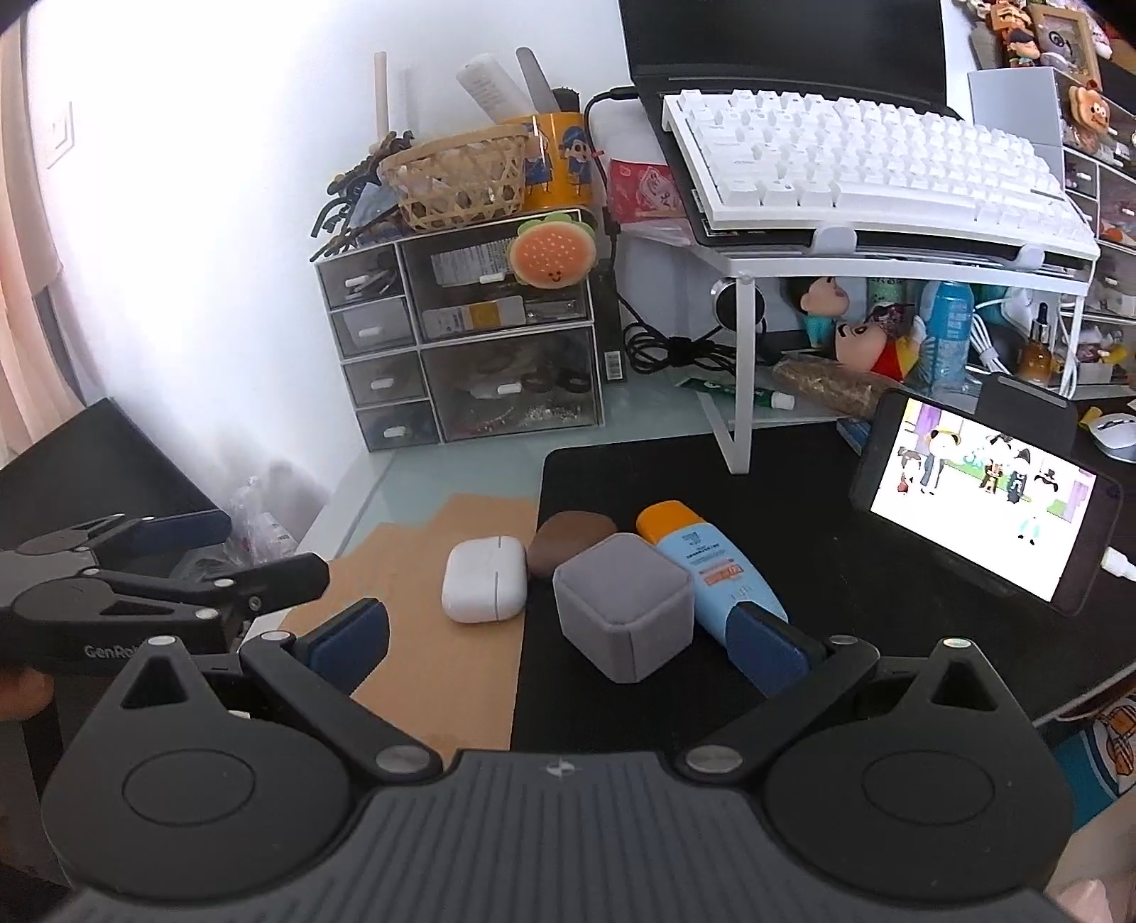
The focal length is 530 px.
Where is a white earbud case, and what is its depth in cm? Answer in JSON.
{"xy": [487, 579], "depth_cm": 27.0}
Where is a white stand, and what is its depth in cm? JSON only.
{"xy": [746, 341], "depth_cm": 30.0}
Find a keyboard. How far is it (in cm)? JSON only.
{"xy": [853, 164], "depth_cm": 24.8}
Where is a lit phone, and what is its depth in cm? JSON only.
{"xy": [984, 501], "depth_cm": 21.7}
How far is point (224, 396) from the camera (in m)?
0.613
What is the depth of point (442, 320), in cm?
40.7
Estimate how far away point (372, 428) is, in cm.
45.5
